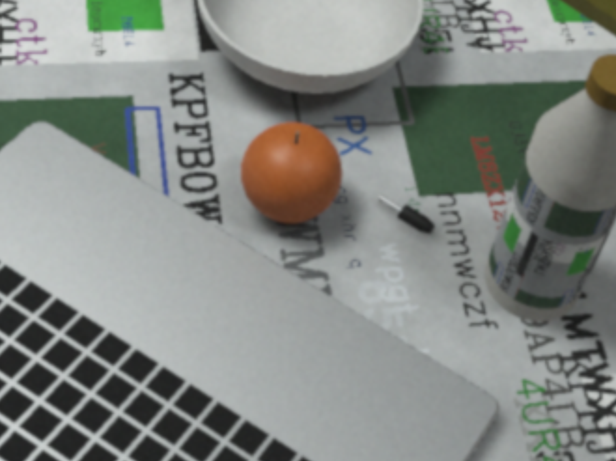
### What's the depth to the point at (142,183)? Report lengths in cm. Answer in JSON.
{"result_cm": 82.2}

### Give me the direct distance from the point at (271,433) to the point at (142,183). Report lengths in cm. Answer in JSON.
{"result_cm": 18.9}

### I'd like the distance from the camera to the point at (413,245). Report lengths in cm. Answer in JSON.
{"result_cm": 82.9}

